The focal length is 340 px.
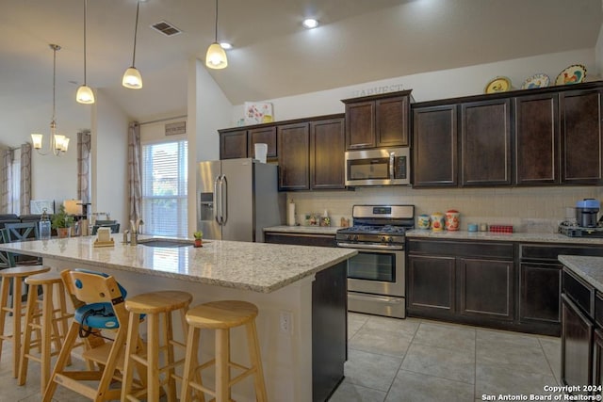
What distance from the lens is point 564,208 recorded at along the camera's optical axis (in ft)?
11.5

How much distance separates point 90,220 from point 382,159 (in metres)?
3.25

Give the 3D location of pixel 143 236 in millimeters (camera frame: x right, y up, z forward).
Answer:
(-1505, -341, 3207)

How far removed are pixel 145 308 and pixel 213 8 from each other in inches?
123

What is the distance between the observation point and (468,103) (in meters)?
3.57

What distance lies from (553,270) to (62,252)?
3971 mm

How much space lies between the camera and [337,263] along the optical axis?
209cm

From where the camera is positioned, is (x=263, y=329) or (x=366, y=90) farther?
(x=366, y=90)

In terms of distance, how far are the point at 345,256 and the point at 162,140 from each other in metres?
5.27

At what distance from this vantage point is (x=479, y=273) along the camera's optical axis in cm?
327

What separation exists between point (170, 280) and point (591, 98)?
13.1ft

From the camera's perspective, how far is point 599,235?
2932 millimetres

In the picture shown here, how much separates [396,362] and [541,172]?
2.35 meters

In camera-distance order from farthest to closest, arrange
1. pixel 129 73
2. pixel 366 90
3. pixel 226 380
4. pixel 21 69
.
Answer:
pixel 21 69 → pixel 366 90 → pixel 129 73 → pixel 226 380

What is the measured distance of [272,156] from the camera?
477cm

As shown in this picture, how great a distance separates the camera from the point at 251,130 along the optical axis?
4.92 meters

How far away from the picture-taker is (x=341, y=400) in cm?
213

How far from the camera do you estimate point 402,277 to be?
356 cm

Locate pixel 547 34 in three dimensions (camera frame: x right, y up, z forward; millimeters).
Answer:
(2477, 1677, 3381)

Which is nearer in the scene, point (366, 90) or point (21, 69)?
point (366, 90)

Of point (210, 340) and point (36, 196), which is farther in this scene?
point (36, 196)

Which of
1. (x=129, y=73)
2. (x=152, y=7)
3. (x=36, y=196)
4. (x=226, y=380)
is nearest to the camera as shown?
(x=226, y=380)

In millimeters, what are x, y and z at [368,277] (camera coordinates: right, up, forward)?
(750, -849, 3742)
